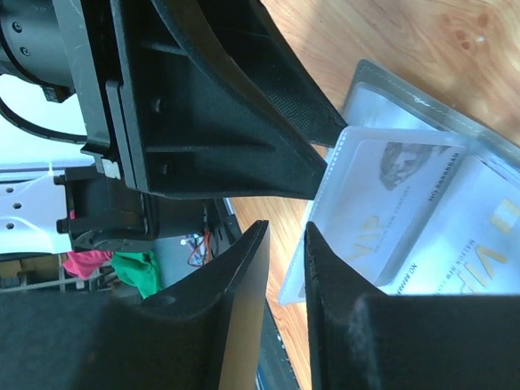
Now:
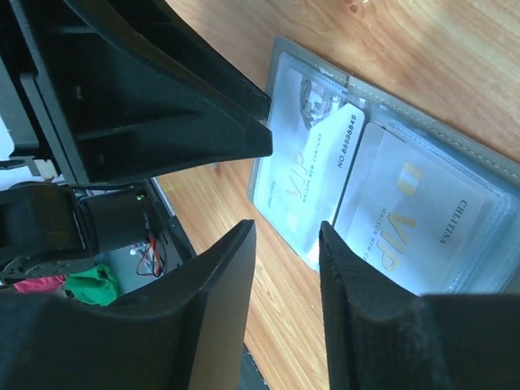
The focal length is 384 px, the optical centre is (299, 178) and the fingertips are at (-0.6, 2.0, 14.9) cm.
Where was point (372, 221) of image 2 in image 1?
[456, 250]
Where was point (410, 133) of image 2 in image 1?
[512, 171]
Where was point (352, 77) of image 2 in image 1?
[451, 109]
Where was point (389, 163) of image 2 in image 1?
[485, 197]
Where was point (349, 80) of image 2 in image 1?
[448, 112]
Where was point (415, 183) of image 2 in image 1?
[512, 221]
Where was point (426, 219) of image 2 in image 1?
[519, 258]
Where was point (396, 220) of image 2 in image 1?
[484, 253]
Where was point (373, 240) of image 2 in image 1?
[454, 270]
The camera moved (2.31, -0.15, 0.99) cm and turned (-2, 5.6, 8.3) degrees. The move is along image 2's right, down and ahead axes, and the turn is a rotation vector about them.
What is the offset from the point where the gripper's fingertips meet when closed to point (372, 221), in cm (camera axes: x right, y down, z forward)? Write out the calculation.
In image 1: (456, 250)
Lens distortion: small
Without the rotation = (456, 250) rotated by (2, -5.6, -8.3) degrees = (421, 214)
Parallax in x = 421 - 372 = 49 px
Pixels from centre = 421 - 299 = 122 px
Depth = (focal length * move right - pixels from centre * move ahead) / parallax = (384 * 2.31 - 122 * 0.99) / 49 = (887.04 - 120.78) / 49 = 766.26 / 49 = 15.6 cm
Right of the camera = (x - centre x) * depth / focal length = (372 - 299) * 15.6 / 384 = 3.0 cm
Down from the camera = (y - centre y) * depth / focal length = (221 - 178) * 15.6 / 384 = 1.7 cm
Offset = (right, down, depth) - fingertips = (3.0, 1.7, 15.6) - (-0.6, 2.0, 14.9) = (3.6, -0.3, 0.7) cm
Would the fingertips close on that exact spot? maybe
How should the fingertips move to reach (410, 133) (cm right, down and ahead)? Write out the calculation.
In image 1: (512, 171)
Lens distortion: small
Without the rotation = (512, 171) rotated by (2, -5.6, -8.3) degrees = (462, 132)
Parallax in x = 462 - 410 = 52 px
Pixels from centre = 462 - 299 = 163 px
Depth = (focal length * move right - pixels from centre * move ahead) / parallax = (384 * 2.31 - 163 * 0.99) / 52 = (887.04 - 161.37) / 52 = 725.67 / 52 = 14.0 cm
Right of the camera = (x - centre x) * depth / focal length = (410 - 299) * 14.0 / 384 = 4.0 cm
Down from the camera = (y - centre y) * depth / focal length = (133 - 178) * 14.0 / 384 = -1.6 cm
Offset = (right, down, depth) - fingertips = (4.0, -1.6, 14.0) - (-0.6, 2.0, 14.9) = (4.6, -3.6, -0.9) cm
Would the fingertips close on that exact spot? no
